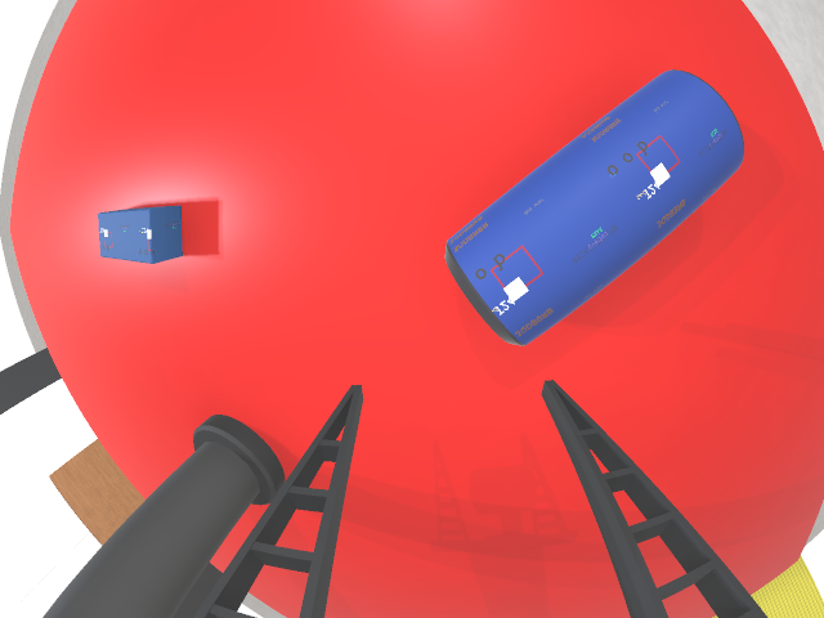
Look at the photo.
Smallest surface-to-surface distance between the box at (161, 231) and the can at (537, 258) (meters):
0.18
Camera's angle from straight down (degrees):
21
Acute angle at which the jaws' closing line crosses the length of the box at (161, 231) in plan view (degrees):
6
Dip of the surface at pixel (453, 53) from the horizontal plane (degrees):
0
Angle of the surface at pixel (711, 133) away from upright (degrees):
89
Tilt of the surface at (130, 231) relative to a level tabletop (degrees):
0
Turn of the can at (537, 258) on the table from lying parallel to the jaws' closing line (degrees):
40
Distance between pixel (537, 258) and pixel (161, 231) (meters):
0.22
